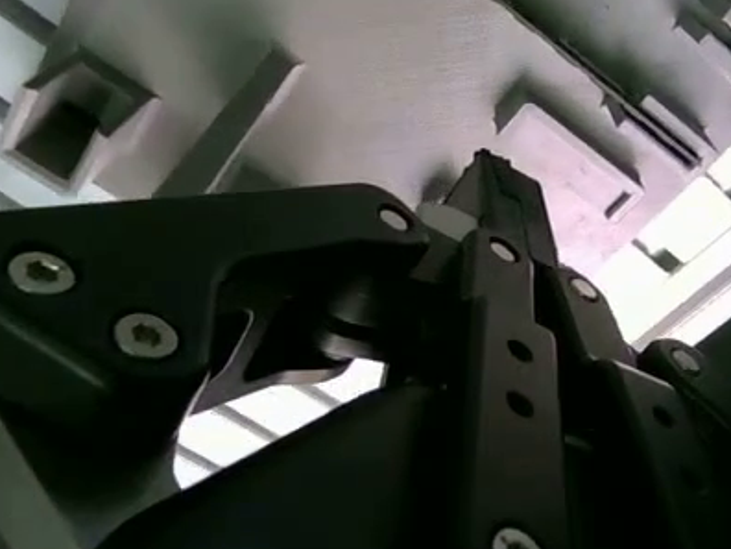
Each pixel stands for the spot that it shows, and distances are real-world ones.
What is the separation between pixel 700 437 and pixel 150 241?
0.074 meters

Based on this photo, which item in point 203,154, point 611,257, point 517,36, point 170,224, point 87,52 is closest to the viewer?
point 170,224

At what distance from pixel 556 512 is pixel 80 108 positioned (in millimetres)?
245

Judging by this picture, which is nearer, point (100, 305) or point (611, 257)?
point (100, 305)

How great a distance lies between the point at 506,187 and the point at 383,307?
50 mm

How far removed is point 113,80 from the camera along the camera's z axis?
265mm

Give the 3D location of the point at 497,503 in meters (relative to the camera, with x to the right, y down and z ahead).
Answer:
(0.013, 0.022, 0.070)

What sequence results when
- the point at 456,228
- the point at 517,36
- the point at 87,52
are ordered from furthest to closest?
the point at 87,52 → the point at 517,36 → the point at 456,228

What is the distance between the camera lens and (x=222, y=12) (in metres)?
0.252

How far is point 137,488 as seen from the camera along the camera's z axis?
7.7 centimetres

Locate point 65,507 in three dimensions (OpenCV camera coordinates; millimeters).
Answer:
(-28, 22, 72)

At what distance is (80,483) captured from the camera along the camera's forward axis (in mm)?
75

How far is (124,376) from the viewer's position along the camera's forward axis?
0.073 m

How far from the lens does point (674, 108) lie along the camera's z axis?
248 mm

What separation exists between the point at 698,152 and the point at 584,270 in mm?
73

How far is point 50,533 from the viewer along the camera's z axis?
7.3 cm

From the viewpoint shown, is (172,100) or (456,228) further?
(172,100)

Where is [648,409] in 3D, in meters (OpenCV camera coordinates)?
(0.037, 0.018, 0.093)

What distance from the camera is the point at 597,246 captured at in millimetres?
284

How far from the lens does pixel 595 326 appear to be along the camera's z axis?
0.382 ft

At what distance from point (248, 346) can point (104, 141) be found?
0.160 meters

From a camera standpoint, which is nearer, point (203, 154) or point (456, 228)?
point (456, 228)
